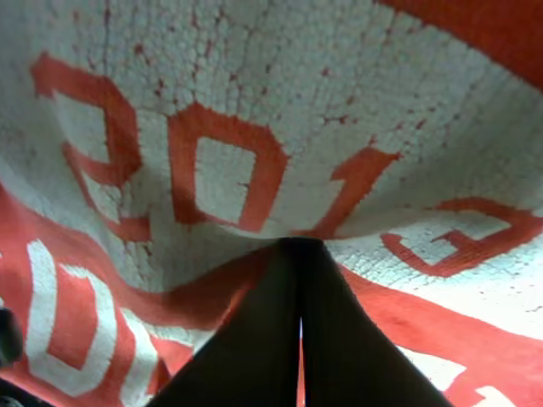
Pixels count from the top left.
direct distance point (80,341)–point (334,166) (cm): 11.8
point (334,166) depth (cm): 7.7
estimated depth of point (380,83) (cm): 6.5
